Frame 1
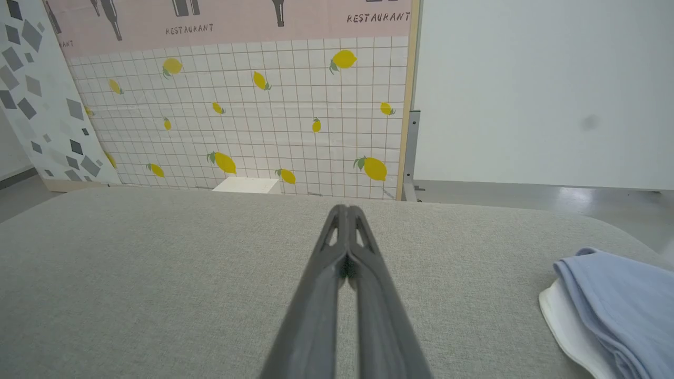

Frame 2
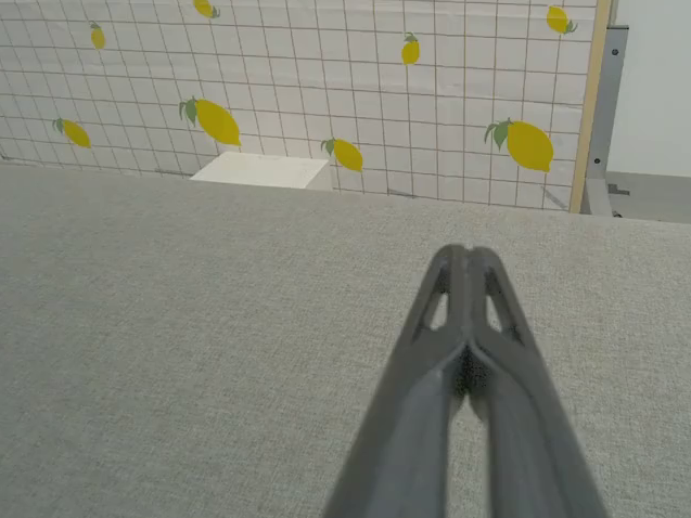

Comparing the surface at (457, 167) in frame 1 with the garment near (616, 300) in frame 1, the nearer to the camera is the garment near (616, 300) in frame 1.
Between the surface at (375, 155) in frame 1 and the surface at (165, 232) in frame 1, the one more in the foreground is the surface at (165, 232) in frame 1.
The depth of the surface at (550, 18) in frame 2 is 0.733 m.
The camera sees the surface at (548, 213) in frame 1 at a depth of 0.397 m.
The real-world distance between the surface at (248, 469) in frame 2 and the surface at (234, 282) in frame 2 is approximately 0.139 m.
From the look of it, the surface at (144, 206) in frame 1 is 0.443 m from the camera.
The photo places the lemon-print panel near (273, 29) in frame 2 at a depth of 0.909 m.
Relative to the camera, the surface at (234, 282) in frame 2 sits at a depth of 0.364 m.
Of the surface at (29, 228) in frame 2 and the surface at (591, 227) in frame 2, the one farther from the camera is the surface at (29, 228) in frame 2.
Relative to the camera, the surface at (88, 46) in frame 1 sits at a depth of 0.884 m.
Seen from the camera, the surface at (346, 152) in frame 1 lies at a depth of 0.914 m.
